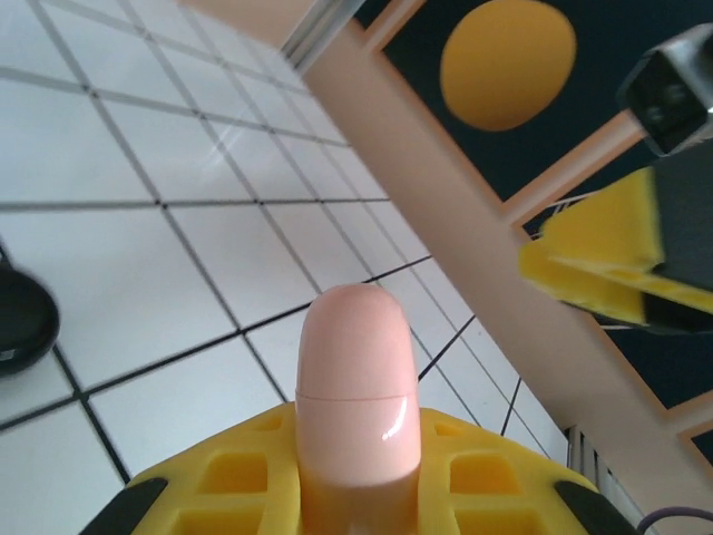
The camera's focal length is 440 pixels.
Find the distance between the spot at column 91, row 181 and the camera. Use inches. about 10.1 inches
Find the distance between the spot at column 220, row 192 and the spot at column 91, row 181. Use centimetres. about 10.0 centimetres
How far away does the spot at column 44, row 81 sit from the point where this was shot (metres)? about 0.276 metres
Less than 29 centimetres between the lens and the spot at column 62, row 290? yes
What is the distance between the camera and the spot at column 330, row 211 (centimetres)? about 46.7 centimetres
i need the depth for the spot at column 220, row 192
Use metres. about 0.343 metres
